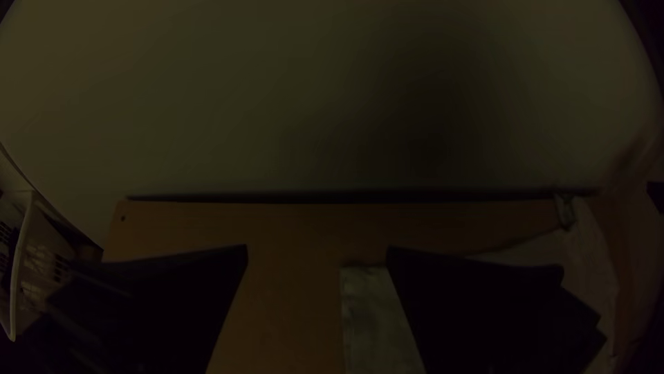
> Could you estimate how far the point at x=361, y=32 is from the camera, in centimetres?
Close to 13.2 cm.
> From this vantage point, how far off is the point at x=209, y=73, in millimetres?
It's roughly 149 mm from the lens.
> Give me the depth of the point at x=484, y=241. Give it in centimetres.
Depth: 23.2 cm.
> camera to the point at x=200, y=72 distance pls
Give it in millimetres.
It's roughly 148 mm from the lens.
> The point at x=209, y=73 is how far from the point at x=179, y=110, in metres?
Just about 0.049 m.
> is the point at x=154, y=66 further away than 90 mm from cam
Yes
